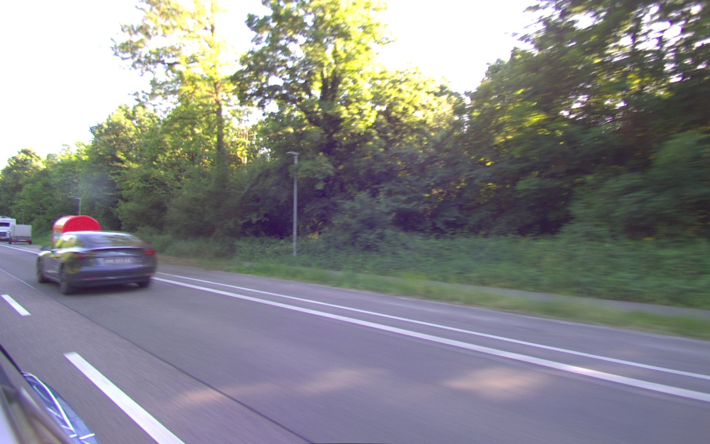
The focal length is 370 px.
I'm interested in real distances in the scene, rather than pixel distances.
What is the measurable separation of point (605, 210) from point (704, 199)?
277 cm

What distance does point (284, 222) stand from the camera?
80.3ft

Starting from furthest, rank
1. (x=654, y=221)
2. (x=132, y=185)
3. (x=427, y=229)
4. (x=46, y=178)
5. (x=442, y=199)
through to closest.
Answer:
1. (x=46, y=178)
2. (x=132, y=185)
3. (x=442, y=199)
4. (x=427, y=229)
5. (x=654, y=221)

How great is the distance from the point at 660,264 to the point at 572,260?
2.01 meters

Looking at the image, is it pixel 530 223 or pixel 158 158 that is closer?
pixel 530 223

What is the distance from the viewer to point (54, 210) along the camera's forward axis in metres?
57.1

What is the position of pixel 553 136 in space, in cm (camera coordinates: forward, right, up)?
(1508, 834, 334)

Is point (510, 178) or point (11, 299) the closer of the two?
point (11, 299)

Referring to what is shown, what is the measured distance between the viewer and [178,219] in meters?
13.0

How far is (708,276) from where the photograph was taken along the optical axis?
8.96 meters

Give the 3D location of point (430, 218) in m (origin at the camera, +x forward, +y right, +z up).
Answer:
(19.26, 4.22, 0.14)

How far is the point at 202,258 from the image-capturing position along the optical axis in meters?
13.3

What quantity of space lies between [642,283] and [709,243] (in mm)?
2540

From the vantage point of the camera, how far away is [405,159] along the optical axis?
62.0 ft

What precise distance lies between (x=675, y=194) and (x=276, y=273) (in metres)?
12.2

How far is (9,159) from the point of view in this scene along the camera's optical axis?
77.4 metres

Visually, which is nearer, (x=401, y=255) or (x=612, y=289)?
(x=612, y=289)

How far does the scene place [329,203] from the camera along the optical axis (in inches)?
794

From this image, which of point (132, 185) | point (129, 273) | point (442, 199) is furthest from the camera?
point (132, 185)

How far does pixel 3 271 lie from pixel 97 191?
40.4 m

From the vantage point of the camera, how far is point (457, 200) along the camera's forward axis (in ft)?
59.9

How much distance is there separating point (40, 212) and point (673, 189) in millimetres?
78195

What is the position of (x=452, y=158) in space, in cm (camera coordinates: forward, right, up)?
(1815, 504, 297)
